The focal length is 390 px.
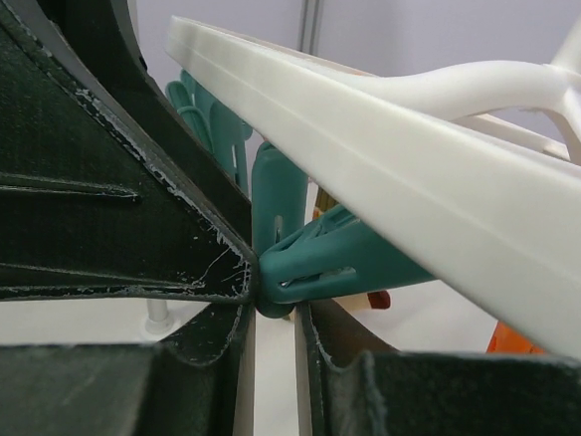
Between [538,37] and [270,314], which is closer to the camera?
[270,314]

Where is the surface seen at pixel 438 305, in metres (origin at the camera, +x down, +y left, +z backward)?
(0.147, -0.249, -0.655)

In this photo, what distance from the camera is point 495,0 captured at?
1.691ft

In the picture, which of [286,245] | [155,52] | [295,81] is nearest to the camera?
[295,81]

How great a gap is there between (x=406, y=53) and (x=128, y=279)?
2.177 ft

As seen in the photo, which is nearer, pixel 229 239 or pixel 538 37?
pixel 229 239

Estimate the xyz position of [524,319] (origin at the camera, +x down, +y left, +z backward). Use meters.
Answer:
(0.012, -0.028, -0.047)

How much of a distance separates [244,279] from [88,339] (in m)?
0.513

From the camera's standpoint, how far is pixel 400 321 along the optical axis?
2.021 ft

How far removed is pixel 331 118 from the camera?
0.248 ft

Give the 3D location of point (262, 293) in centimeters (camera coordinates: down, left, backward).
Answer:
(2.1, 0.8, -10.7)

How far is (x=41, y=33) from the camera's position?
80 mm

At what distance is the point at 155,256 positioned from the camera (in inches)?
3.71

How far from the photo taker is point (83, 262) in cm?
9.1

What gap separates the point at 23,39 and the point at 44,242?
4.3 cm

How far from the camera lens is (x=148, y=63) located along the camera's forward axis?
2.165 feet

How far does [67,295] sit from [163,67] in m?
0.675

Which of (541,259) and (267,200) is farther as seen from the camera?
(267,200)

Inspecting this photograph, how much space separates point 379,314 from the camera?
62.3 cm

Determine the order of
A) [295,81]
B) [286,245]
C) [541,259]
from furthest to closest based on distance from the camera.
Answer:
[286,245], [295,81], [541,259]

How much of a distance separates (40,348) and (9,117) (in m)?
0.071

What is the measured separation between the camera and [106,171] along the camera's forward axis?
89mm

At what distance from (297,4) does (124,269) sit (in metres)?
0.803
